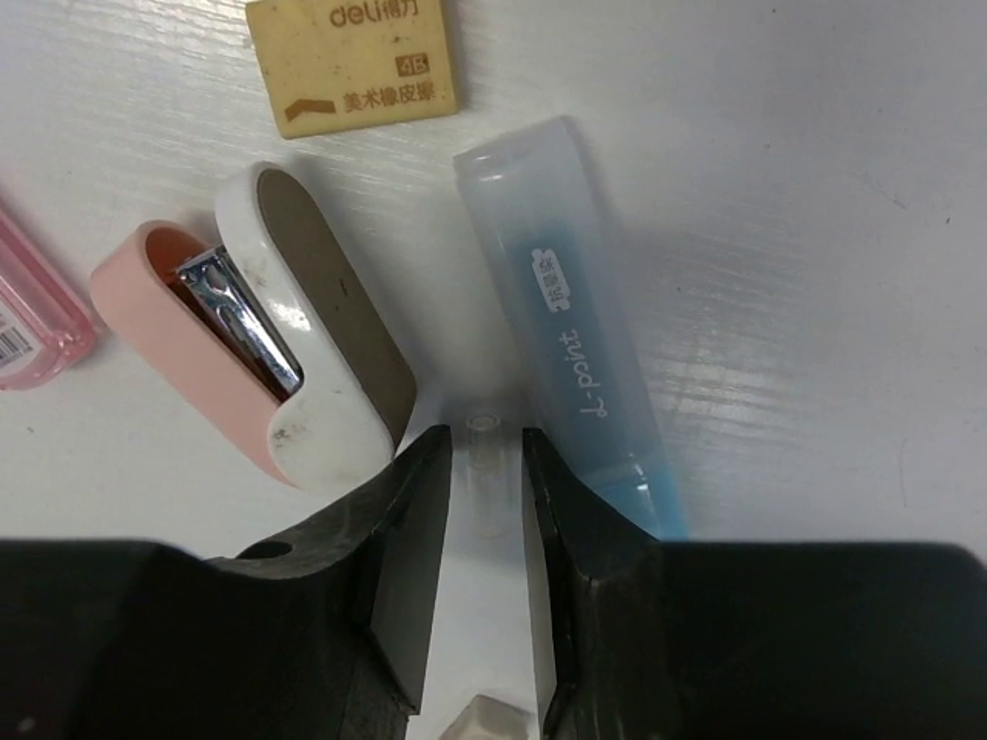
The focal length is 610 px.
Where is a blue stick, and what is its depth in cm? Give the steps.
Pixel: (571, 332)
Edges: (525, 356), (627, 322)
Apparent span = √((627 - 525)² + (356 - 322)²) = 108 px
True span ≈ 2.3 cm
Distance = focal length · true span / apparent span = 610 · 2.3 / 108 = 13.0 cm
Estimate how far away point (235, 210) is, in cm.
10.4
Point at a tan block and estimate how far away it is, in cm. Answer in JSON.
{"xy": [352, 62], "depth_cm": 10.2}
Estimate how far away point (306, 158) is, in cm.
12.0
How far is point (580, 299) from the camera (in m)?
0.118
